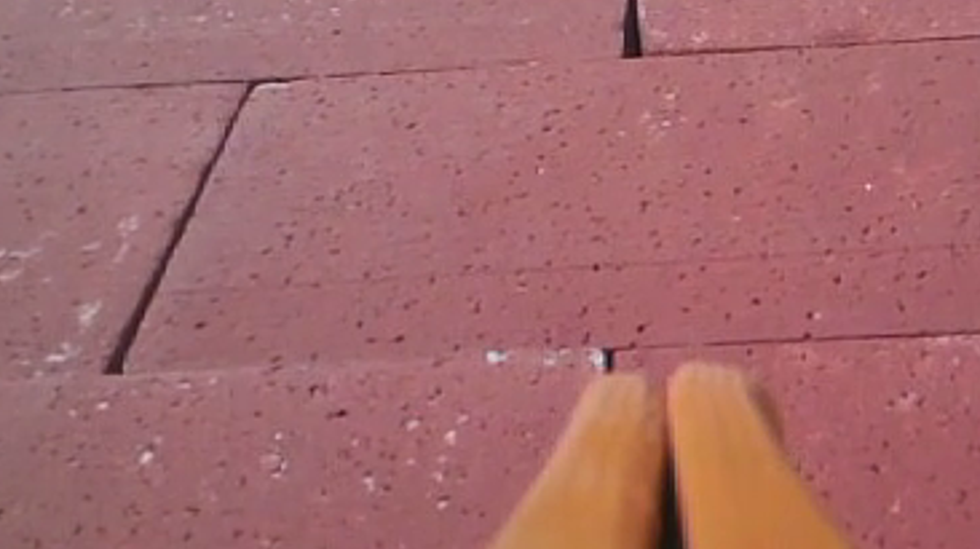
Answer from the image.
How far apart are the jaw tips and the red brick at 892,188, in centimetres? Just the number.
21.9
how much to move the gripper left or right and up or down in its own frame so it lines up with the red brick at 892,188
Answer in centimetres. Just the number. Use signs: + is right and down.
5.7, 6.1
